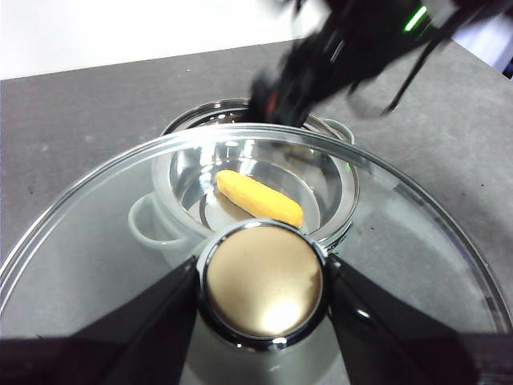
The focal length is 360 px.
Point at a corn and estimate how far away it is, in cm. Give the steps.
Position in the image: (259, 197)
Edges: (215, 178), (302, 222)
Apparent size = sqrt((302 - 215)^2 + (222 - 178)^2) = 97 px
Physical size: about 11.9 cm
Distance = focal length * physical size / apparent size = 360 * 11.9 / 97 = 44.2 cm
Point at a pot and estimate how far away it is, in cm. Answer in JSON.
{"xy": [172, 212], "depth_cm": 35.7}
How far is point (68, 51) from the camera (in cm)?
68.1
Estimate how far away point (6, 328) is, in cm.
39.5
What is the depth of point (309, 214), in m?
0.489
